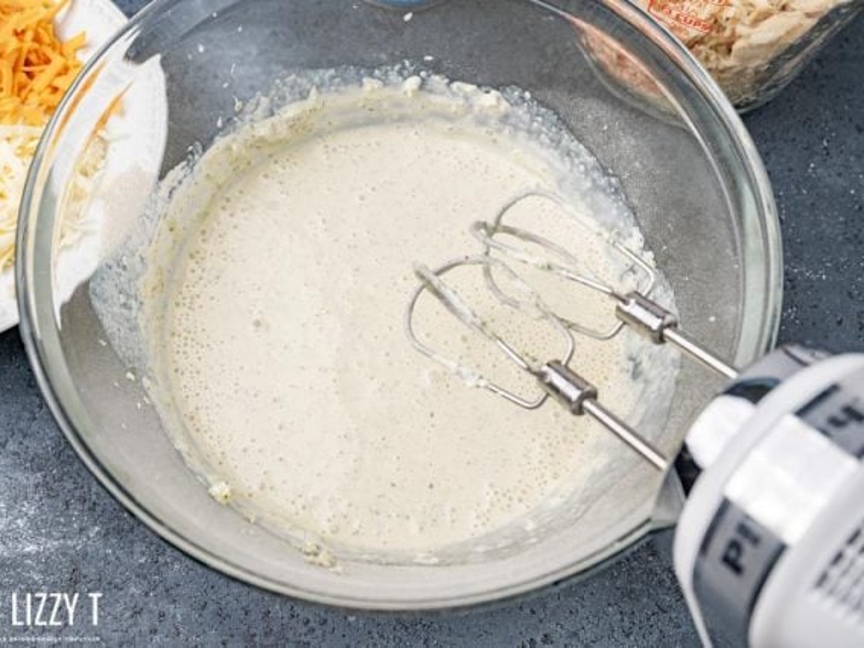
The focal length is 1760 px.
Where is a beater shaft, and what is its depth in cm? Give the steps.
Location: (594, 408)
Edges: (542, 367), (667, 467)
Span in pixels = √((667 - 542)² + (467 - 367)²) = 160 px
True span ≈ 5.3 cm
Distance from the camera = focal length · true span / span in pixels = 1760 · 5.3 / 160 = 58.3 cm
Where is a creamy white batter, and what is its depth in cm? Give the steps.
Location: (336, 312)
Edges: (368, 84), (382, 554)
Span in pixels = √((382 - 368)² + (554 - 84)²) = 470 px
True span ≈ 18.7 cm
Distance from the camera = focal length · true span / span in pixels = 1760 · 18.7 / 470 = 70.0 cm
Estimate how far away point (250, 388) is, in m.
0.688
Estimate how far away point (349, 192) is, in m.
0.726
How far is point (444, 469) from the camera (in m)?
0.675
